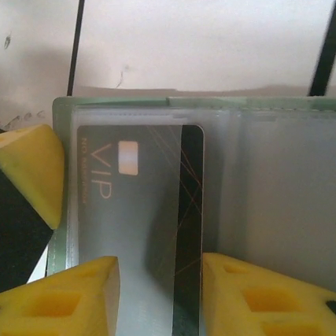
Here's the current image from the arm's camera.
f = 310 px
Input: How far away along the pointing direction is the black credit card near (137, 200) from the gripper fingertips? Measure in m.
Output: 0.023m more.
